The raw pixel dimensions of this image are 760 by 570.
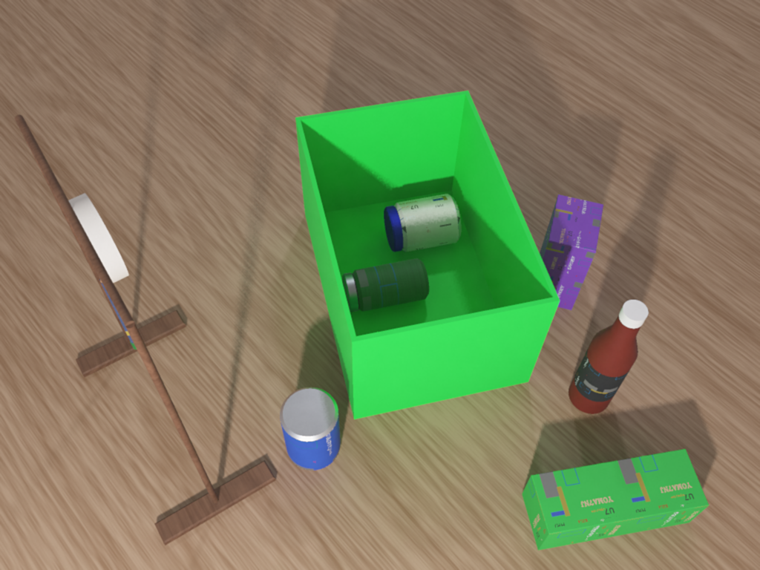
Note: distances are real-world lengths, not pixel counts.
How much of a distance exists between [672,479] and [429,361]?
33.9 centimetres

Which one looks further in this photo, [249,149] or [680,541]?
[249,149]

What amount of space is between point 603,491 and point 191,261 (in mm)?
706

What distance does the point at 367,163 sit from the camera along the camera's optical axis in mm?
1224

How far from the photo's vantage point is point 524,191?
4.379ft

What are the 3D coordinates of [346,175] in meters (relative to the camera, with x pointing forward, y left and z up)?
(1.235, 0.054, 0.174)

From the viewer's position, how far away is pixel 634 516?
951 millimetres

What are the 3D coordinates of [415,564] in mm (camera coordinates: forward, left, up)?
(986, -45, -355)

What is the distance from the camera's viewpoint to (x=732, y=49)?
5.091 feet

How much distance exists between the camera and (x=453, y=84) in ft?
4.86

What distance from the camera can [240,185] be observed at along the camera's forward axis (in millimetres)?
1331

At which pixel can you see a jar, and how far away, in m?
[422,223], 1.198 m

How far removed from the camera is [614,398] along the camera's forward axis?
112.0cm

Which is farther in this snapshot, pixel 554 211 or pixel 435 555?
pixel 554 211

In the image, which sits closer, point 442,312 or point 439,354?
point 439,354

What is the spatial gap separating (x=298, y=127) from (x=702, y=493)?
722 millimetres

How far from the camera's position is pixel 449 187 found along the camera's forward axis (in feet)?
4.33

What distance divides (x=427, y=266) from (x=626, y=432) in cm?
38.9

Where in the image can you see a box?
[613, 499]
